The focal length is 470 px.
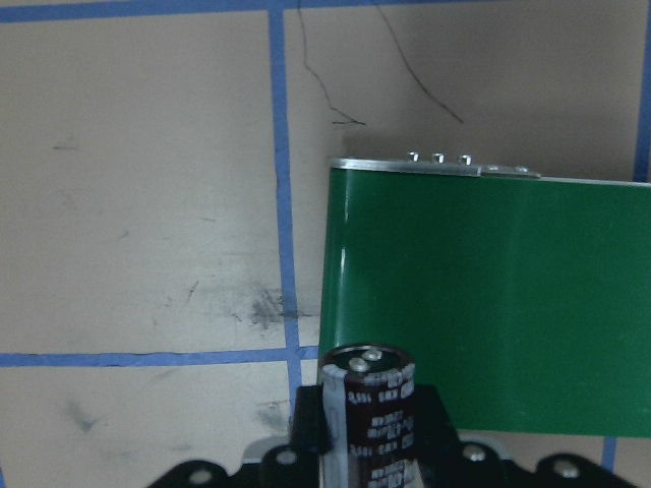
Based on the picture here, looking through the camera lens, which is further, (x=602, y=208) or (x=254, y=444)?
(x=254, y=444)

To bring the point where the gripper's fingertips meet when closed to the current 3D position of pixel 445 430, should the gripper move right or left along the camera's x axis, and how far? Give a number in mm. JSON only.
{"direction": "right", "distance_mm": 19}

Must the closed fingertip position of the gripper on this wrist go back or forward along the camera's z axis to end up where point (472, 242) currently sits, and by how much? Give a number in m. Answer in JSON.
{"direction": "forward", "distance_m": 0.096}

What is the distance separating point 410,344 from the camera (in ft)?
0.878

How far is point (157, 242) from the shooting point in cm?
33.3

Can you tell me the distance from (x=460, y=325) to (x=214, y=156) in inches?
7.61

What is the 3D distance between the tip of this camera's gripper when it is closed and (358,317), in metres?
0.105

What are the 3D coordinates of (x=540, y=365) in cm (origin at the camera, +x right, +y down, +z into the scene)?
(12.2, 7.1, 27.1)

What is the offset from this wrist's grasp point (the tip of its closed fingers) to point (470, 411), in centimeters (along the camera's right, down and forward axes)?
(7.0, 4.0, 11.5)

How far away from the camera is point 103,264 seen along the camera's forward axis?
33.7 cm

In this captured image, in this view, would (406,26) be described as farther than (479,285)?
Yes

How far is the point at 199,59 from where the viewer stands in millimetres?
307

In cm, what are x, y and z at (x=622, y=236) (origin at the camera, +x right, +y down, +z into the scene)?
(16.0, -0.4, 25.7)

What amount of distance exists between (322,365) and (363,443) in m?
0.025

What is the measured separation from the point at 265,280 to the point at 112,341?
0.411 ft

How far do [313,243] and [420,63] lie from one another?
139mm

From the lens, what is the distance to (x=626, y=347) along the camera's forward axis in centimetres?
27.0

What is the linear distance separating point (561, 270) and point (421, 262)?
0.078m

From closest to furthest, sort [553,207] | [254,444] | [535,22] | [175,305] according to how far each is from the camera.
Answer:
[553,207] < [535,22] < [175,305] < [254,444]

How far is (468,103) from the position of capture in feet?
1.021

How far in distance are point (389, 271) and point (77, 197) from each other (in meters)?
0.224

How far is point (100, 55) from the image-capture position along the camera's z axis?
30.8 centimetres

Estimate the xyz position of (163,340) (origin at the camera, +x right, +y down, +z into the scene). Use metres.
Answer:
(-0.123, 0.072, 0.348)

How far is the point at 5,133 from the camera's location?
31.9 centimetres

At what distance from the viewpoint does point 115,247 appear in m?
0.334

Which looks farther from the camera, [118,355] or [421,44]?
[118,355]

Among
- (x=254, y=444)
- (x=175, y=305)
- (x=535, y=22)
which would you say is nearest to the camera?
(x=535, y=22)
